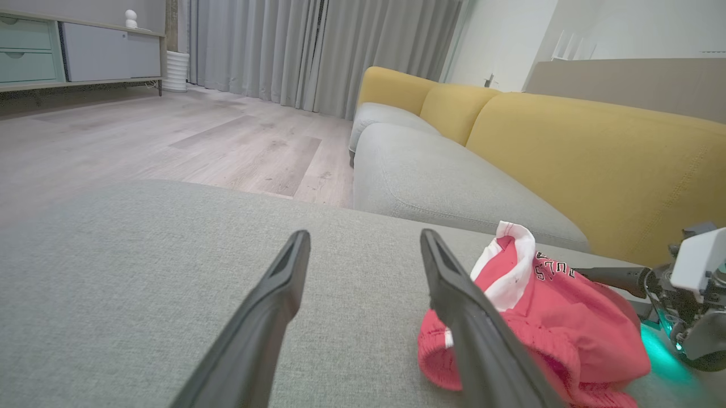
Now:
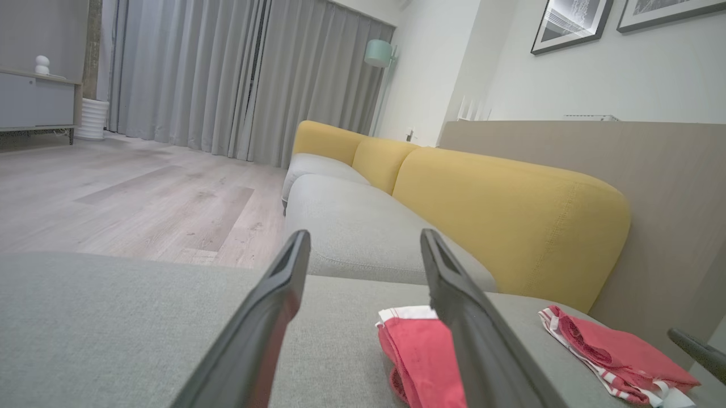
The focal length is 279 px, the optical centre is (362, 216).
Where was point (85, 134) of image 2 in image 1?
[171, 85]
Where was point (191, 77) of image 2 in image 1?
[261, 25]
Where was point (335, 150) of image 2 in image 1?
[402, 99]
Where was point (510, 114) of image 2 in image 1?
[620, 52]
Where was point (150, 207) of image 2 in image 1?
[231, 154]
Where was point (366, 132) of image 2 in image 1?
[436, 78]
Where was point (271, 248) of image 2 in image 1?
[340, 196]
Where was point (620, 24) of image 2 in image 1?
out of view
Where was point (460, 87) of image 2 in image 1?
[558, 19]
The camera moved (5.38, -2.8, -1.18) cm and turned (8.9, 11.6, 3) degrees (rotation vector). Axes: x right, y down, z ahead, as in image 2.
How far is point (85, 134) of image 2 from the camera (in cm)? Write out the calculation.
In image 1: (171, 85)
Lens distortion: too large to triangulate
Depth by eye ≈ 231.0 cm
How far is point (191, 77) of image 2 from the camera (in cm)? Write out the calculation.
In image 1: (261, 25)
Lens distortion: small
Without the rotation = (261, 25) rotated by (-8.9, -11.6, -3) degrees = (195, 75)
Shift in x = 195 − 191 = 4 px, too small to triangulate
Depth by eye ≈ 301.9 cm
